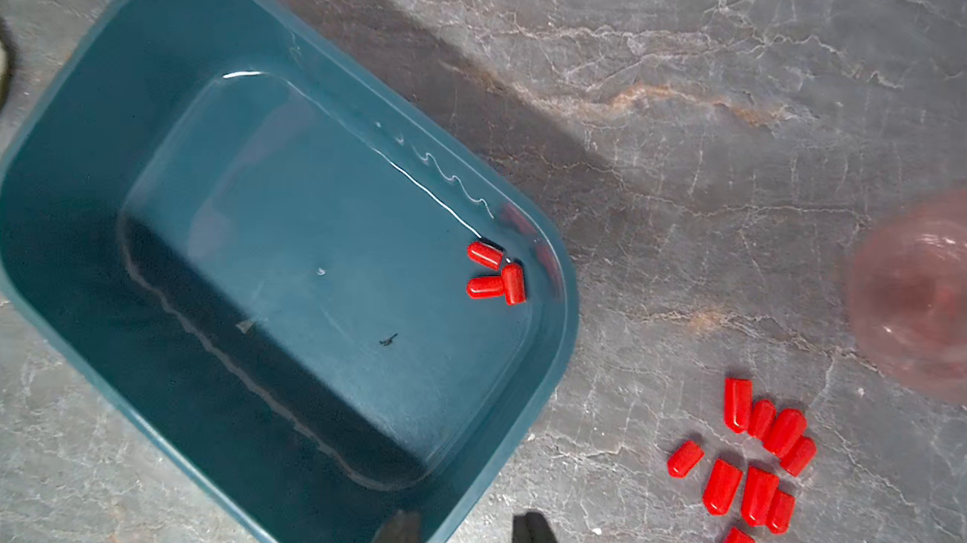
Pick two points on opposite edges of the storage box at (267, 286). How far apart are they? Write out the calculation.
Physical span ~ 16.6 cm
Edges: (148, 437), (411, 105)
Span in the image = sqrt((411 - 148)**2 + (437 - 105)**2) = 424 px
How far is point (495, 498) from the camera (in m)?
0.252
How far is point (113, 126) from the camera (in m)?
0.248
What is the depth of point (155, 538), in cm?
26.6
